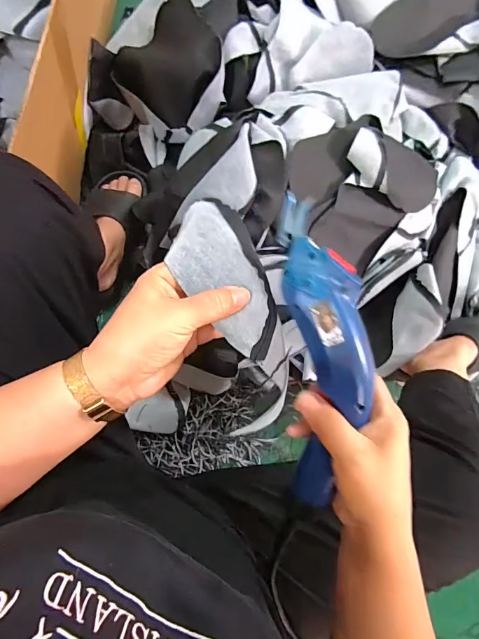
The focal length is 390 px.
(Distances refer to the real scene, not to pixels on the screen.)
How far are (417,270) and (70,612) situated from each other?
719 mm

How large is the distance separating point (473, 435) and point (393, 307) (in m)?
0.289

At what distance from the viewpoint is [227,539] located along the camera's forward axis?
328mm

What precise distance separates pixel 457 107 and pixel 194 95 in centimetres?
54.2

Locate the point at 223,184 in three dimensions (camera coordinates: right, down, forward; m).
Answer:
(-0.024, -0.188, 0.560)

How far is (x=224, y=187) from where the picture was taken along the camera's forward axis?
0.561 meters

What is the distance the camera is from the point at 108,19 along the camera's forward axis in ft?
2.649

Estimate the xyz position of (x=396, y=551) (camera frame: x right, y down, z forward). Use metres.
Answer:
(0.110, 0.163, 0.274)

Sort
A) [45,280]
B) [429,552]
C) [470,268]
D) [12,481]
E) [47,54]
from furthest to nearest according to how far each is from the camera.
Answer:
[470,268], [47,54], [429,552], [45,280], [12,481]

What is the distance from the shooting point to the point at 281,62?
2.380ft

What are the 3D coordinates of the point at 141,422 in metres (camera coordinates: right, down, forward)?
(-0.175, 0.185, 0.688)

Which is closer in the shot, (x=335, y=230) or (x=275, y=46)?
(x=335, y=230)

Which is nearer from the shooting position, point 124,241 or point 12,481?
point 12,481

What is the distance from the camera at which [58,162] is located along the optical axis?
609mm

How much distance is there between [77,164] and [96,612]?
2.340 feet

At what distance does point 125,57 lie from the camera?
0.701m

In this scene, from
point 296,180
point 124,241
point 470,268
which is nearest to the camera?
point 296,180

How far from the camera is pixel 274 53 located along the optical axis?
0.719 meters

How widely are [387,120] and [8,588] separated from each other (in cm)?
82.5

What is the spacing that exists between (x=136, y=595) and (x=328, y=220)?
22.12 inches

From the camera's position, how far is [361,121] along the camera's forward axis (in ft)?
2.281

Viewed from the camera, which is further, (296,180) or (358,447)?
(296,180)

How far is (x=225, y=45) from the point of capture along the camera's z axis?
68.6 centimetres
